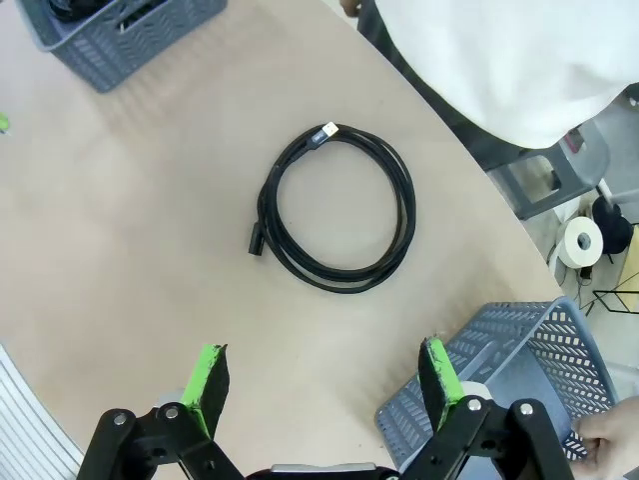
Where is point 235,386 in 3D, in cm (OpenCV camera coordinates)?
(-8.9, 14.6, 35.2)

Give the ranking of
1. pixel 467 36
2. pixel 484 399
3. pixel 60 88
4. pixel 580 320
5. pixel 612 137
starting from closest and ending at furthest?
pixel 484 399 < pixel 580 320 < pixel 467 36 < pixel 60 88 < pixel 612 137

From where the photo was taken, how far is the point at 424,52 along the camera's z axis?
13.59 inches

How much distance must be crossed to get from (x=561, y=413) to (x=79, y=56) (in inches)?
28.80

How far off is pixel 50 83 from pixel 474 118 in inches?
21.07

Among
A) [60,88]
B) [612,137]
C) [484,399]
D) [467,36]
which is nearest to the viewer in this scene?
[484,399]

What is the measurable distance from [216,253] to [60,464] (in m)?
0.447

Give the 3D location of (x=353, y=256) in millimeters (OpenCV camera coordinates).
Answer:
(35, 10, 374)

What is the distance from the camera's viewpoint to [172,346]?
34.7 cm

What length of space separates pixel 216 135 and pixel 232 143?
0.021 m

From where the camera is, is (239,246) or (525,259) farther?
(525,259)

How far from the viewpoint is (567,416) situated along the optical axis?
396mm

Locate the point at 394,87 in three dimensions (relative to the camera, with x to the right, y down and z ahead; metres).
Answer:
(0.088, -0.188, 0.391)

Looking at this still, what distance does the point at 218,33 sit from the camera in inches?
14.62

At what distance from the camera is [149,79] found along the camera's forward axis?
0.359 m

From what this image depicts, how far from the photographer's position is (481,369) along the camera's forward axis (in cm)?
27.9

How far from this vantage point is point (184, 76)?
36.4cm

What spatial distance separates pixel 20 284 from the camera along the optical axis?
32.7cm

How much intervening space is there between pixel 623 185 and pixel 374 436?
1.923 meters

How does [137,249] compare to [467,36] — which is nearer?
[467,36]

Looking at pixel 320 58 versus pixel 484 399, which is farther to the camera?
pixel 320 58

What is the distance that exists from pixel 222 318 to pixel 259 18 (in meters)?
0.355

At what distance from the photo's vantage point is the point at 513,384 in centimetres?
38.4
